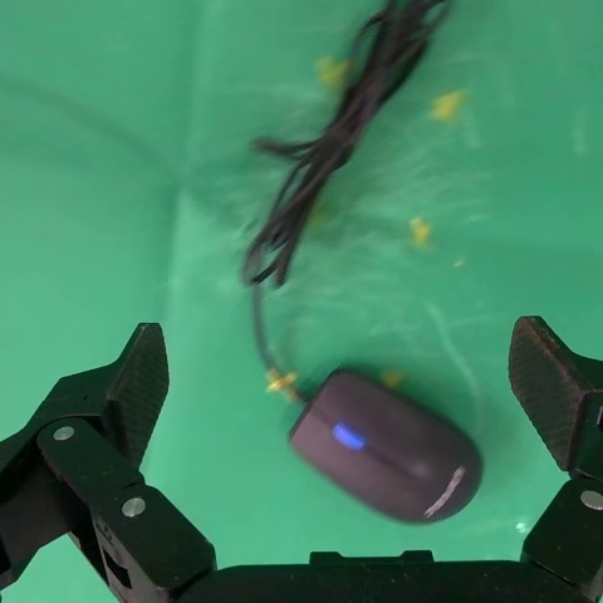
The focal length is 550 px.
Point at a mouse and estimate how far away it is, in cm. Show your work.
Pixel: (397, 455)
Edges: (308, 403), (470, 500)
Span in the image = √((470 − 308)² + (500 − 403)²) = 189 px
True span ≈ 10.6 cm
Distance = focal length × true span ÷ span in the image = 550 × 10.6 ÷ 189 = 30.8 cm
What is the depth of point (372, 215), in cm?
26.8
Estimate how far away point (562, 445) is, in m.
0.120
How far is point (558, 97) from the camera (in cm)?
26.3
